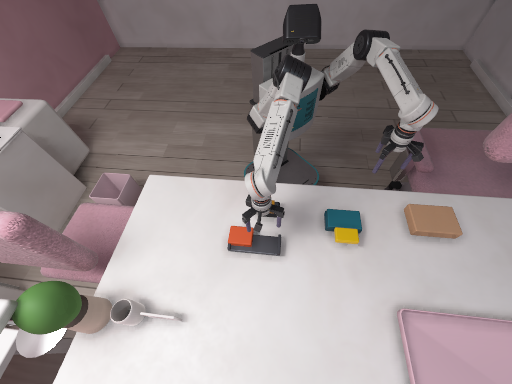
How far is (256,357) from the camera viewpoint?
0.776 meters

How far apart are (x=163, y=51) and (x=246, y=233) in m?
3.763

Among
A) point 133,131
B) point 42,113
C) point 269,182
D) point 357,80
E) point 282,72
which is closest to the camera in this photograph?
point 269,182

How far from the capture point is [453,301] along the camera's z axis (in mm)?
842

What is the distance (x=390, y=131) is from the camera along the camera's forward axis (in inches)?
32.13

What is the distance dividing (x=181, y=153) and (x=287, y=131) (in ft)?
6.125

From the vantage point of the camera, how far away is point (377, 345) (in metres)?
0.779

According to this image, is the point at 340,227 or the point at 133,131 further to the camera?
the point at 133,131

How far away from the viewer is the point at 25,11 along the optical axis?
2.355m

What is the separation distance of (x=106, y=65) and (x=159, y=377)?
404.6 centimetres

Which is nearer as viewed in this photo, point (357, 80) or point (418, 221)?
point (418, 221)

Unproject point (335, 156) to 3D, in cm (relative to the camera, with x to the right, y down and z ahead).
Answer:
(76.8, -34.3, 224.7)

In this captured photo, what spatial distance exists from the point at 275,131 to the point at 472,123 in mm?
2832

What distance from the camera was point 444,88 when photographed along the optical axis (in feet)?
9.053

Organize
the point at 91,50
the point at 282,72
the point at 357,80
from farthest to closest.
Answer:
the point at 91,50 → the point at 357,80 → the point at 282,72

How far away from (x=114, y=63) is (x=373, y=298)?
168.46 inches

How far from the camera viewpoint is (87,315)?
0.766m

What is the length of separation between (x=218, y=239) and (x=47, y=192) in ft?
5.438

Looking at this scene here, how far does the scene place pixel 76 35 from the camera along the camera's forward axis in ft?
9.628

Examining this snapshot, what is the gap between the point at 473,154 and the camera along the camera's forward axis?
4.445 ft

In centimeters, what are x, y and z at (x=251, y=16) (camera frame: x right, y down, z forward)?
(-6.1, -239.4, 317.5)

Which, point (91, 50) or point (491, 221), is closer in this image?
point (491, 221)

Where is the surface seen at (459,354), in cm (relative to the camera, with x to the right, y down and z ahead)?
(65.9, 52.6, 75.4)
